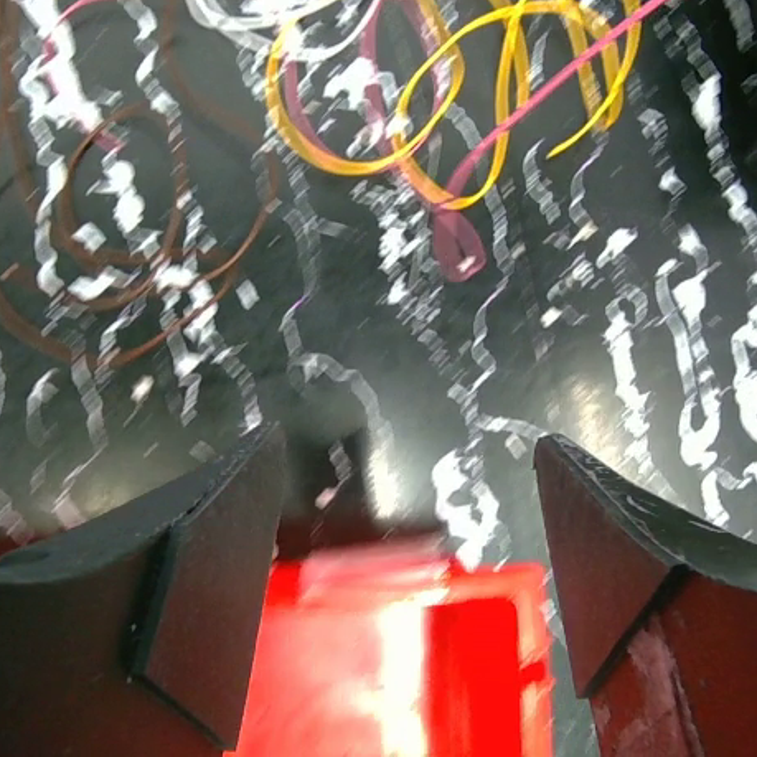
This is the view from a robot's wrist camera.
<question>Looking at the image, how far left or right of the fingertips is the red plastic bin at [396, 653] (millimetres)?</question>
<answer>Left by 10 millimetres</answer>
<question>What's the camera depth reading for the red plastic bin (millimetres)?</question>
<answer>~281 millimetres</answer>
